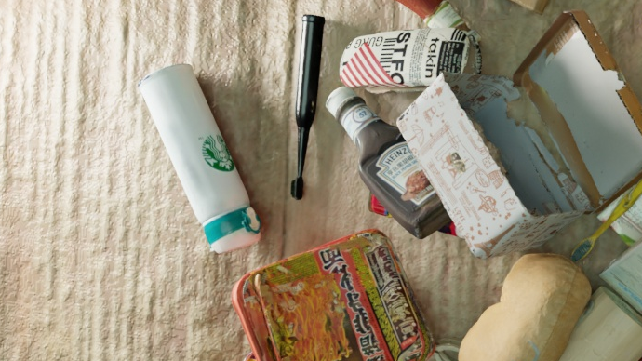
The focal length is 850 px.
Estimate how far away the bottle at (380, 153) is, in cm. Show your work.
Edges: (341, 86), (429, 235)
True size across the line of sight: about 18.6 cm
Size in the image = sqrt((429 - 341)^2 + (235 - 86)^2) = 173 px
Depth = focal length * true size / size in the image = 850 * 18.6 / 173 = 91.4 cm
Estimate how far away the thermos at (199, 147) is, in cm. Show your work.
Edges: (162, 67), (242, 248)
True size across the line of sight: about 23.1 cm
Size in the image = sqrt((242 - 162)^2 + (248 - 67)^2) = 198 px
Depth = focal length * true size / size in the image = 850 * 23.1 / 198 = 99.2 cm
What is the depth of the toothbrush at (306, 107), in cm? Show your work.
Edges: (313, 14), (296, 199)
True size across the line of sight: about 21.5 cm
Size in the image = sqrt((313 - 296)^2 + (199 - 14)^2) = 186 px
Depth = focal length * true size / size in the image = 850 * 21.5 / 186 = 98.3 cm
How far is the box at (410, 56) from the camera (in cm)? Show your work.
Edges: (339, 66), (481, 56)
True size across the line of sight: about 15.5 cm
Size in the image = sqrt((481 - 339)^2 + (66 - 56)^2) = 142 px
Depth = focal length * true size / size in the image = 850 * 15.5 / 142 = 92.8 cm
